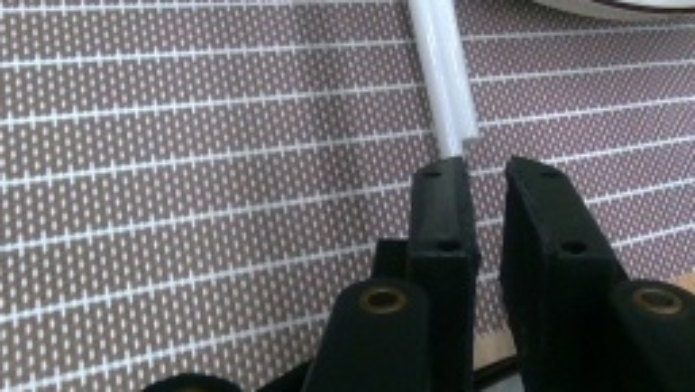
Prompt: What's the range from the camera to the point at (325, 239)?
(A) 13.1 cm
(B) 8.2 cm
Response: (A)

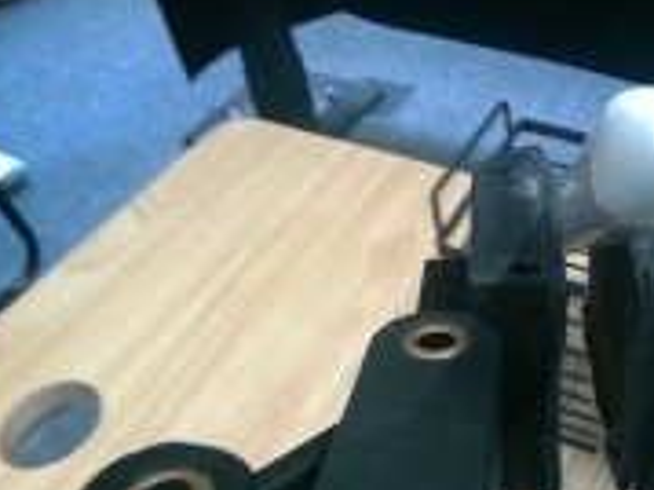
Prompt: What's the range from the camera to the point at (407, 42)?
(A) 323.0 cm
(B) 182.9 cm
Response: (B)

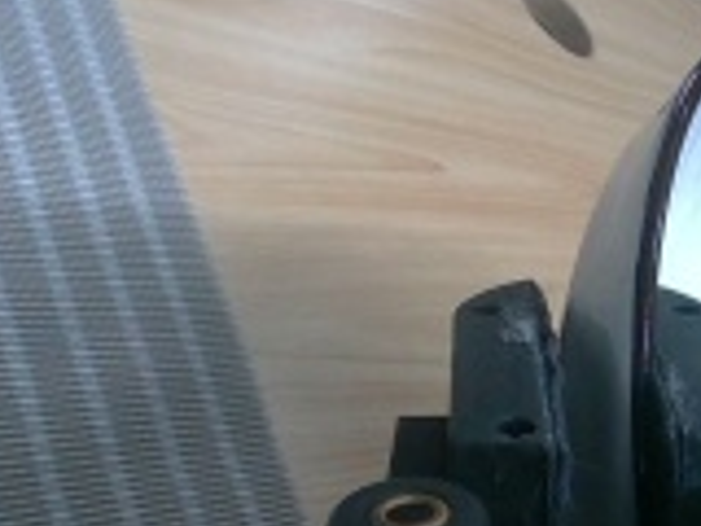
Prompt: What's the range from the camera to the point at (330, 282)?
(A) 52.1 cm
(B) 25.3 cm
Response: (B)

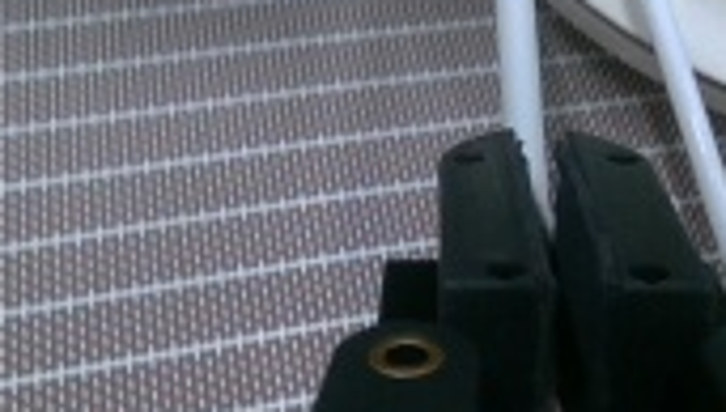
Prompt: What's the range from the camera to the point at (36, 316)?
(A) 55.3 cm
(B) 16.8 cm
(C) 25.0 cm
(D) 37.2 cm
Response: (B)

